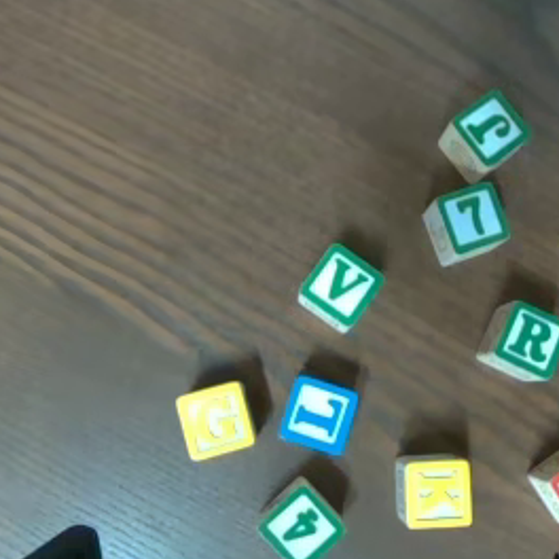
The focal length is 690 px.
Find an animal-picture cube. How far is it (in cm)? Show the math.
Position in the image: (485, 134)
Endpoints: (452, 161), (515, 111)
Apparent size = sqrt((515 - 452)^2 + (161 - 111)^2) = 80 px
Physical size ≈ 3.8 cm
Distance = focal length * physical size / apparent size = 690 * 3.8 / 80 = 32.8 cm
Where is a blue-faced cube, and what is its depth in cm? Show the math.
Position in the image: (322, 405)
Endpoints: (309, 446), (330, 384)
Apparent size = sqrt((330 - 309)^2 + (446 - 384)^2) = 65 px
Physical size ≈ 3.0 cm
Distance = focal length * physical size / apparent size = 690 * 3.0 / 65 = 31.8 cm
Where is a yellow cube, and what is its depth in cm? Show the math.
Position in the image: (214, 409)
Endpoints: (182, 430), (248, 413)
Apparent size = sqrt((248 - 182)^2 + (430 - 413)^2) = 68 px
Physical size ≈ 3.1 cm
Distance = focal length * physical size / apparent size = 690 * 3.1 / 68 = 31.5 cm
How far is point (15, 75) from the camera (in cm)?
35.5
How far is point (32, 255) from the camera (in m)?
0.346
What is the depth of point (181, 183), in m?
0.354
